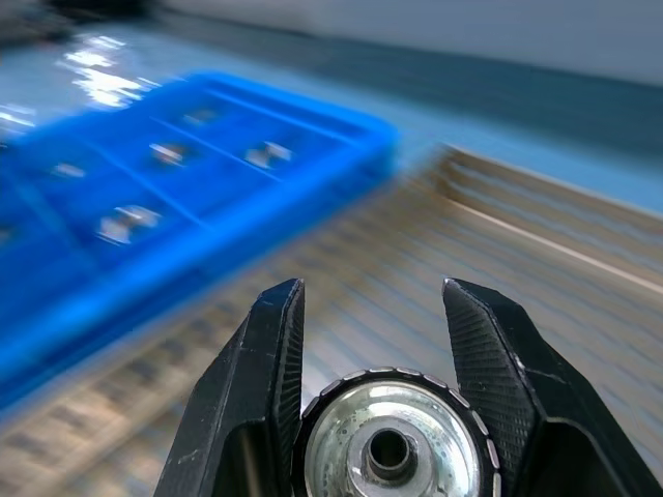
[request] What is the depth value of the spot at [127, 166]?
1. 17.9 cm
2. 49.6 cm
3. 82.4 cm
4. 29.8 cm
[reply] 4
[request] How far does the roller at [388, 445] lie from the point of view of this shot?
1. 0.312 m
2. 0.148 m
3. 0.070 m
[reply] 3
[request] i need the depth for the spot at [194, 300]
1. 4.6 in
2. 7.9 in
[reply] 2
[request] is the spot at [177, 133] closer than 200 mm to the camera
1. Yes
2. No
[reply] 2
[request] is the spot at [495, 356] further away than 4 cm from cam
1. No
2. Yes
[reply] 2
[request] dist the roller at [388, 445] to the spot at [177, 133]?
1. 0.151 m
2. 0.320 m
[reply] 2
